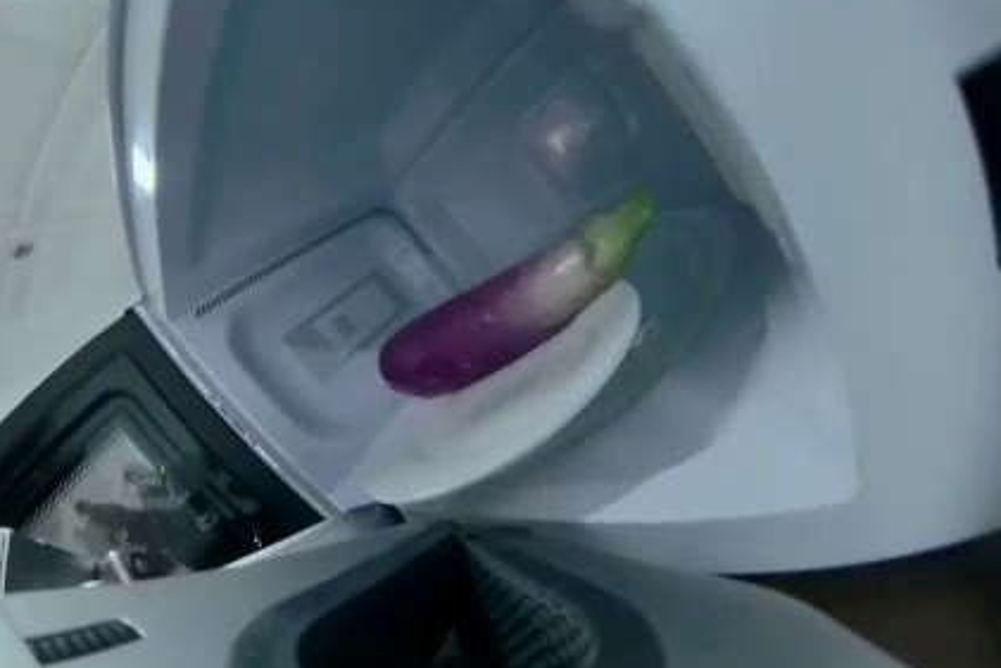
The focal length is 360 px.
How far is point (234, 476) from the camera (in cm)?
22.6
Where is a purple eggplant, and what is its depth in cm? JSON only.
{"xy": [510, 307], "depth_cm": 16.5}
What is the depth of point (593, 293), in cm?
14.9
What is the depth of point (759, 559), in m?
0.067
